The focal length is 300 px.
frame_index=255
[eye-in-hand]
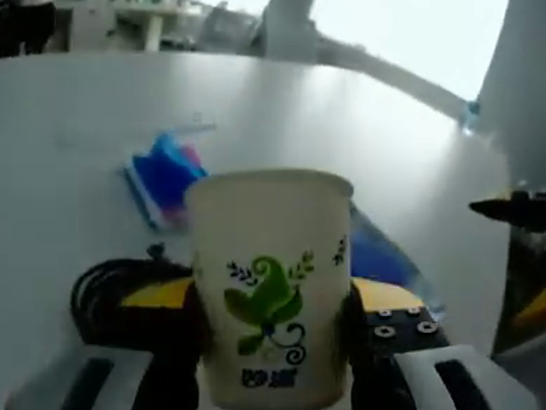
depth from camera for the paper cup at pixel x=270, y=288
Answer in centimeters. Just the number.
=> 8.8
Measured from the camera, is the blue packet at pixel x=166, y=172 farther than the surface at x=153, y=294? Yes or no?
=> yes
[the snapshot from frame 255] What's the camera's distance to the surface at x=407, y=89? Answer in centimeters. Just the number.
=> 210.5
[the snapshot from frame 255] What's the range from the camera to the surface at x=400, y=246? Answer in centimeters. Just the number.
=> 38.9
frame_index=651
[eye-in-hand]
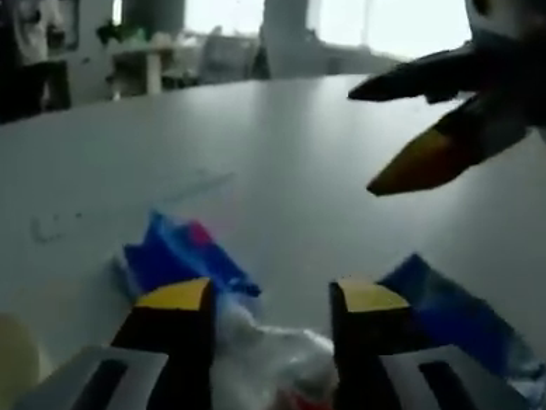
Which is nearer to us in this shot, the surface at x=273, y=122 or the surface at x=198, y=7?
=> surface at x=273, y=122
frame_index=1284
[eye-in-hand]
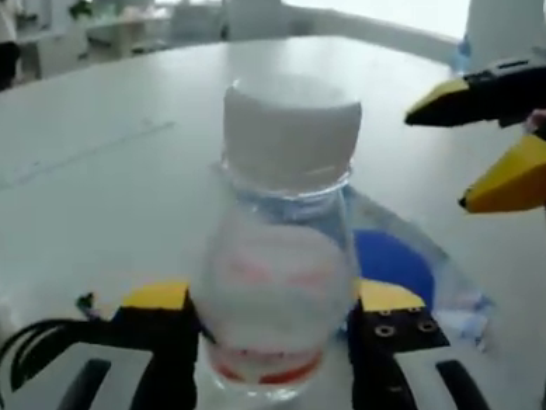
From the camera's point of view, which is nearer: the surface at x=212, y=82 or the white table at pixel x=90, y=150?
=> white table at pixel x=90, y=150
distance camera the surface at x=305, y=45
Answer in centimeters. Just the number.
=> 124.0
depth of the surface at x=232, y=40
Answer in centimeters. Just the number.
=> 119.5
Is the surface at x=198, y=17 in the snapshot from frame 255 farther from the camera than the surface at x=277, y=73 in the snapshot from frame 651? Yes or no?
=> yes
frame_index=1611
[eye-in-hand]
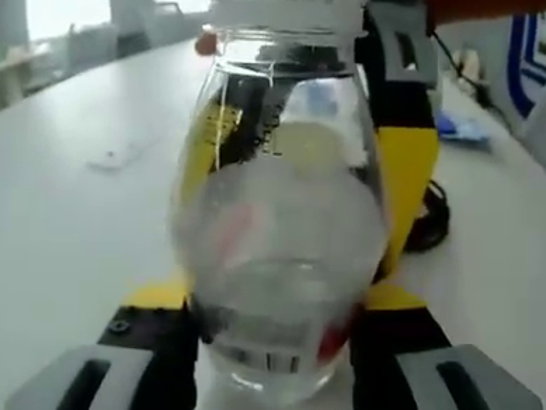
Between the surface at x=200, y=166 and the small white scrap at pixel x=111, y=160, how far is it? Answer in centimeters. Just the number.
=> 31.2
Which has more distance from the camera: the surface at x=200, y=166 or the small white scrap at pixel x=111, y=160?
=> small white scrap at pixel x=111, y=160
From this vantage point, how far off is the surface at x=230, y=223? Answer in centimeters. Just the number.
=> 6.4
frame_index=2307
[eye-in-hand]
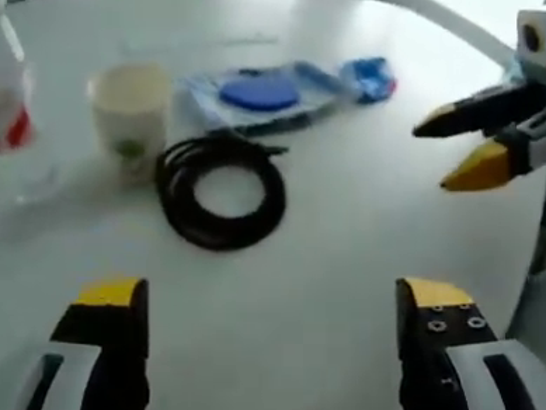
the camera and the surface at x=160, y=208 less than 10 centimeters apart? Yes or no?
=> no
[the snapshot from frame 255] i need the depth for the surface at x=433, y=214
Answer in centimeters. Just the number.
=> 49.1
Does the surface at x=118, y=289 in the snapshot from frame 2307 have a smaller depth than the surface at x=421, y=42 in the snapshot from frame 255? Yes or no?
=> yes
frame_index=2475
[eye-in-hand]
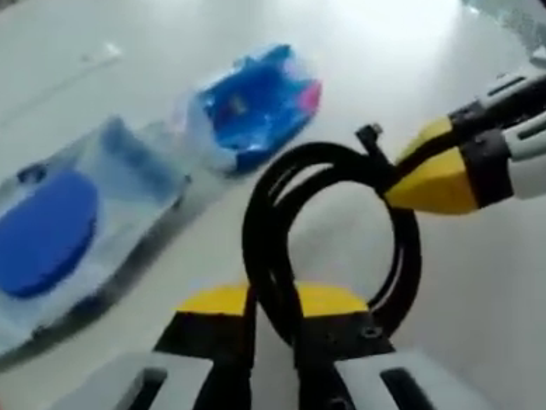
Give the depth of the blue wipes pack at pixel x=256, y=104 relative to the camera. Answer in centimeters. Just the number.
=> 24.2
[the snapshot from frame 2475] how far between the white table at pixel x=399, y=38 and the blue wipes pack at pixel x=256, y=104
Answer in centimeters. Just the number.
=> 36.4
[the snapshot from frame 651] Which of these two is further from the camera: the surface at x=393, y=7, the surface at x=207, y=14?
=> surface at x=207, y=14
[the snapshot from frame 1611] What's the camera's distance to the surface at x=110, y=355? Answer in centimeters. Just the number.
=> 6.2
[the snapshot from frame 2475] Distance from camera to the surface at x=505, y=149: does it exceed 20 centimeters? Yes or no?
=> no
